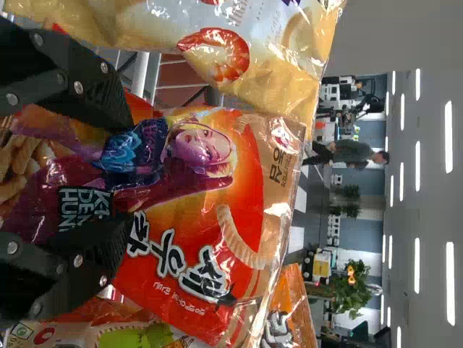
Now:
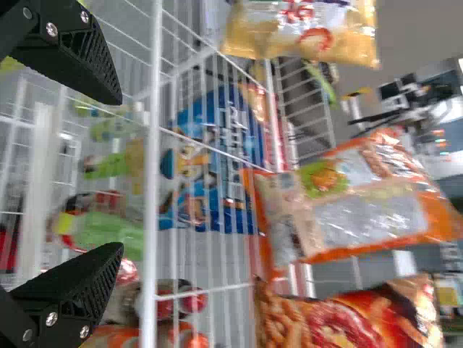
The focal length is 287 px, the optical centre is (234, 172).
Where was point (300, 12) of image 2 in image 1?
out of view
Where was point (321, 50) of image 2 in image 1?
[224, 79]
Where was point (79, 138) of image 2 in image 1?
out of view
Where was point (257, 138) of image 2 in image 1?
hidden
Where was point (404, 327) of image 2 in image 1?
out of view
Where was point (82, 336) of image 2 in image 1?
on the gripper
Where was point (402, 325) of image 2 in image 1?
out of view
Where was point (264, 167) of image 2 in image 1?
hidden
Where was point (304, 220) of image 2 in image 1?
out of view
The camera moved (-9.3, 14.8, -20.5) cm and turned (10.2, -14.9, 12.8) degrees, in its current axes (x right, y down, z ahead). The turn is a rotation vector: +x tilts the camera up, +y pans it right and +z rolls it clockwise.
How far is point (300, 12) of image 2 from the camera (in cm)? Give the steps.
Match in image 1: out of view, so can't triangulate
Depth ≈ 42.6 cm
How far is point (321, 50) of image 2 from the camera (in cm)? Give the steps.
Match in image 1: (224, 79)
Lens distortion: small
With the camera's turn undone = (224, 79) rotated by (-10.2, 14.9, -12.8) degrees = (284, 128)
Disparity in y = 128 - 50 = 78 px
Pixels from centre = 128 - 172 = -44 px
Depth = (focal length · move down - pixels from centre · move ahead) / disparity = (287 · 14.8 - (-44) · (-20.5)) / 78 = (4247.6 - 902) / 78 = 3345.6 / 78 = 42.9 cm
